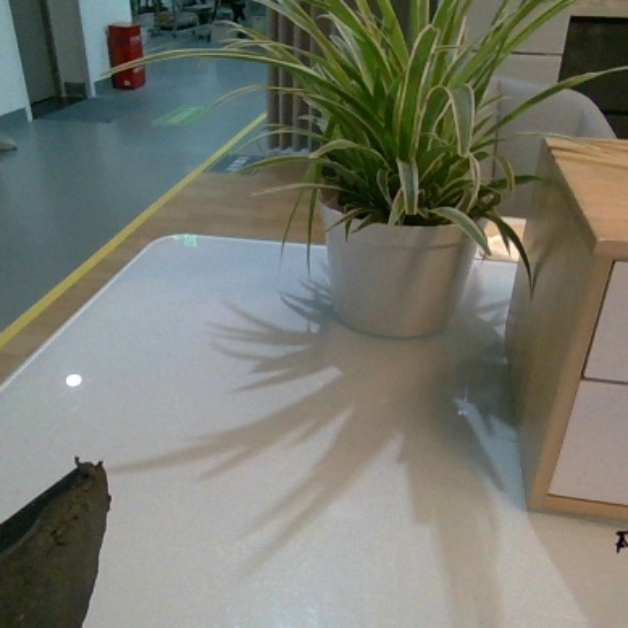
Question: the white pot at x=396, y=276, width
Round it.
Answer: Just about 14 cm.

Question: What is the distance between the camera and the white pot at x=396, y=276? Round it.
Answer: The white pot at x=396, y=276 sits about 62 cm away.

